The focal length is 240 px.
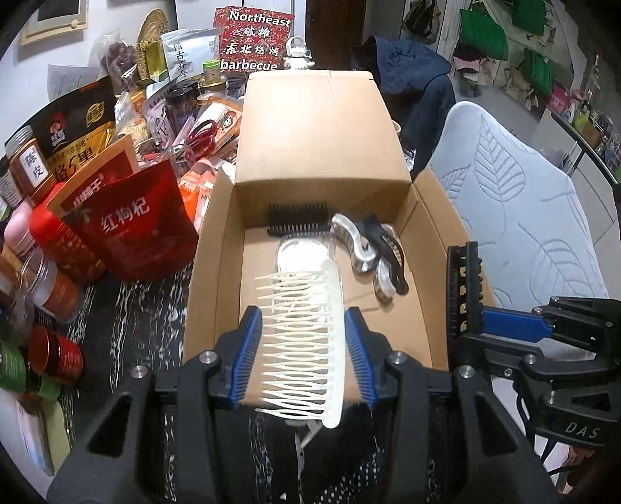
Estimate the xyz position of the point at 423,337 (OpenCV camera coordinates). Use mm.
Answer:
(156, 113, 264)

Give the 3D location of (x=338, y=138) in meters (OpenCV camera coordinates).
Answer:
(0.050, -0.156, 0.305)

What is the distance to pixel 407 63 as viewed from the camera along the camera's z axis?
1.282 ft

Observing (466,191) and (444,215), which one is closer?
(444,215)

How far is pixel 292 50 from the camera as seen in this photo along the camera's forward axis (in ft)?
2.012

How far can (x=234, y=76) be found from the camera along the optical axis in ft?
2.123

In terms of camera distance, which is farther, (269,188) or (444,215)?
(269,188)

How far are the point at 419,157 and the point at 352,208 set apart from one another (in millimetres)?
254

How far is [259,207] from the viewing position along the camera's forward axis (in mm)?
318

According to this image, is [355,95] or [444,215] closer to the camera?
[444,215]

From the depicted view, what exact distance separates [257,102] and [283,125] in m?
0.071

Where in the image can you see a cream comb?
(307, 341)

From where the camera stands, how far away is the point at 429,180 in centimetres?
25.9

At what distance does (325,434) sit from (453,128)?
0.505 metres

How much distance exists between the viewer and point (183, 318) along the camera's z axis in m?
0.285

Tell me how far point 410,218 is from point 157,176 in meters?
0.321

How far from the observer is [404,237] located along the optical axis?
0.332m

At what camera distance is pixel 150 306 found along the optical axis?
0.292 m
